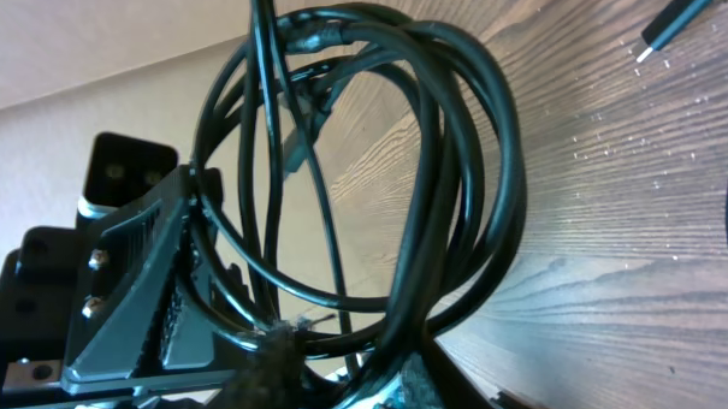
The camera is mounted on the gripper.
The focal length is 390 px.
Taking depth into account, the spot at (646, 191) and the spot at (15, 113) are 108 cm apart.
Seen from the camera, of the spot at (646, 191) and the spot at (383, 218) the further one is the spot at (383, 218).
The segment joining the spot at (525, 332) and the spot at (383, 218) has a length of 29 cm.
In this image, the depth of the spot at (152, 92) is roughly 86 cm.
In this image, the depth of the spot at (384, 111) is roughly 44 cm.
Between the spot at (15, 113) and the spot at (525, 332), the more distant from the lens is the spot at (15, 113).
The spot at (12, 112) has a depth from the camera of 80 cm.
